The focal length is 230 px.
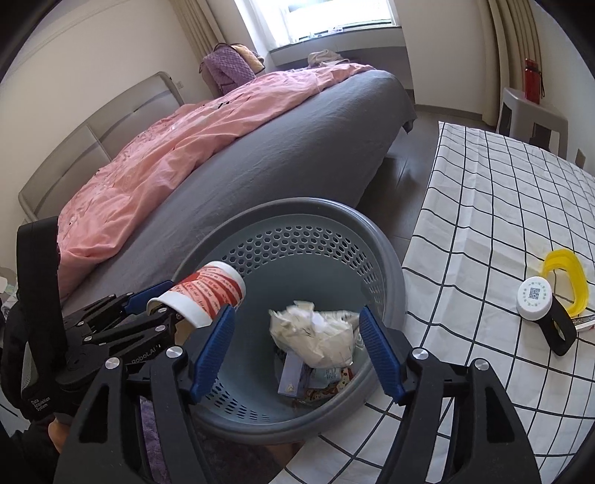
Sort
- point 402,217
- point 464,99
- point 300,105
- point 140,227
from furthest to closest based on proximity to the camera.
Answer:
1. point 464,99
2. point 402,217
3. point 300,105
4. point 140,227

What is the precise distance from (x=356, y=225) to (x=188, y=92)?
99.99 inches

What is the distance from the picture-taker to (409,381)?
6.3 cm

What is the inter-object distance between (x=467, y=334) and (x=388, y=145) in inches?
31.26

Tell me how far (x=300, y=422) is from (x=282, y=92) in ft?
2.234

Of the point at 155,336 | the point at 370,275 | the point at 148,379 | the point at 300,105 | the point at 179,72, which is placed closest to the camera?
the point at 148,379

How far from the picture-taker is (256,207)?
291 mm

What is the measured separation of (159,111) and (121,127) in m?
0.422

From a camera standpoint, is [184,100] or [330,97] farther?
[184,100]

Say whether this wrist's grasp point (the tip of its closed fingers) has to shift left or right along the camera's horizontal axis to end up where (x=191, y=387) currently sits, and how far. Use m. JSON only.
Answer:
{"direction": "left", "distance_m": 0.037}

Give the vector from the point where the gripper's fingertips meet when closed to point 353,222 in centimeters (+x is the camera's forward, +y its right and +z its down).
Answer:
(9.2, 5.4, -6.3)

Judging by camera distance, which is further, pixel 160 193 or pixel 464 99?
pixel 464 99

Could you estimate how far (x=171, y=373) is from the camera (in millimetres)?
62

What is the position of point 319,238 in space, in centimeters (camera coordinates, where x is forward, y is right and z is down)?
(29.4, 2.8, -1.4)

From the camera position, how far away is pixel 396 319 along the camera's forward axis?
0.144 meters

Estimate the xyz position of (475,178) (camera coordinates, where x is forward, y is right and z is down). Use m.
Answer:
(0.233, 0.244, -0.098)

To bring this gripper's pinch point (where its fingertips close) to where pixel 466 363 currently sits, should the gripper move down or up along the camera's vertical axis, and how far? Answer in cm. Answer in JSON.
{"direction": "down", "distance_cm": 5.2}

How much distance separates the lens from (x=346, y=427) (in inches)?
4.79

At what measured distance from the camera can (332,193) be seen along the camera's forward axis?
51.4 centimetres

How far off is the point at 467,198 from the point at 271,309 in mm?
350

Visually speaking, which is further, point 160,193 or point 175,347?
point 160,193

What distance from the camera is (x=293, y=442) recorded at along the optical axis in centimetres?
11.9

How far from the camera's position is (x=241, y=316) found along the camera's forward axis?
0.353 m

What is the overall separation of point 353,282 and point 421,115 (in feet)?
5.886

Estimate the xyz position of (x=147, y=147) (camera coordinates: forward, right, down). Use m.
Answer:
(1.045, -0.896, -0.606)

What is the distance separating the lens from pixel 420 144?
114.6 centimetres

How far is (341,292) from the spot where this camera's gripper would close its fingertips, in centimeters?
22.9
